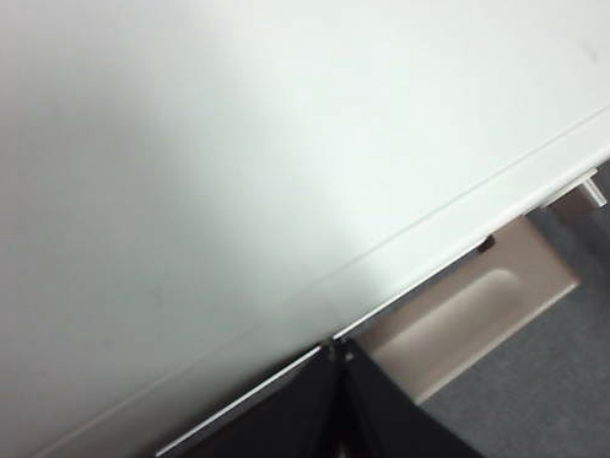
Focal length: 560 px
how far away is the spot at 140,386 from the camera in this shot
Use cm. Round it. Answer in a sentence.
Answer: The spot at 140,386 sits about 13 centimeters away.
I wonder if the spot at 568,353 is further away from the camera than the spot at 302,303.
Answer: yes
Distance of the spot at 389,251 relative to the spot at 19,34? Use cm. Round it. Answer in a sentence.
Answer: My estimate is 11 centimeters.
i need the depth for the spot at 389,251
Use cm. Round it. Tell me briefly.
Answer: Somewhere near 14 centimeters.
